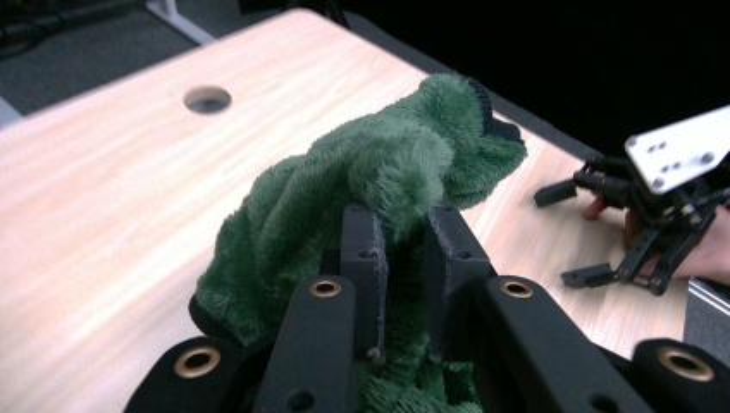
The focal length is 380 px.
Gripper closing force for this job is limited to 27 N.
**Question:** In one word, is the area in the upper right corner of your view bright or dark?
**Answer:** Dark

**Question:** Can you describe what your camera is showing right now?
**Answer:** My black gripper jaws are at a fuzzy green cloth with dark edging, above a light wood-grain table. On the right, another black gripper with a white plate is visible with part of a person's hand beside it. The background is mostly dark, with some grey flooring in view.

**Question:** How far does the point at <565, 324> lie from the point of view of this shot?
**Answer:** 61 mm

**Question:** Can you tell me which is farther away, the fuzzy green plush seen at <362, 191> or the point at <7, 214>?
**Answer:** The point at <7, 214>

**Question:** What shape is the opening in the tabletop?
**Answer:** The opening is round.

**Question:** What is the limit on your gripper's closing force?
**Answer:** 27 N

